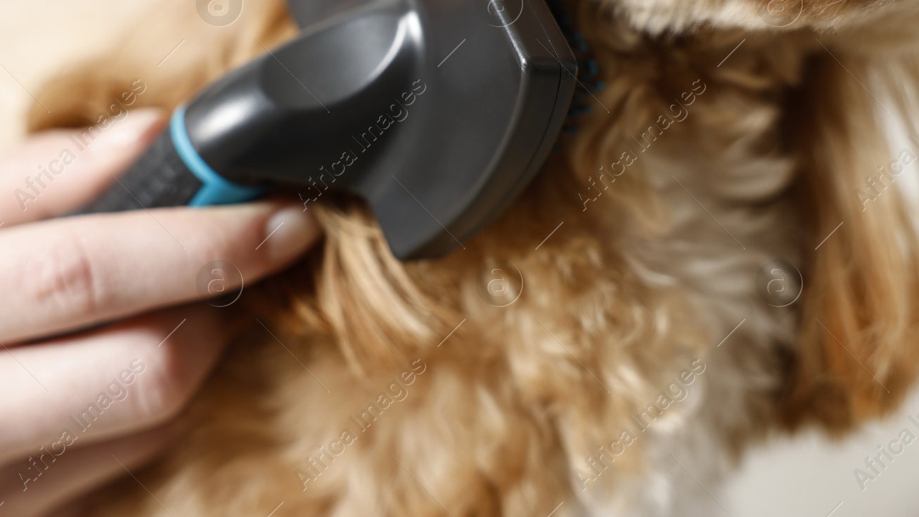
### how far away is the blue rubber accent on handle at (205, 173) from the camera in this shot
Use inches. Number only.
7.9

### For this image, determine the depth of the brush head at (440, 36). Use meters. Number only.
0.183

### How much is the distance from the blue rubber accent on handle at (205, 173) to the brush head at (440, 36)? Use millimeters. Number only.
53

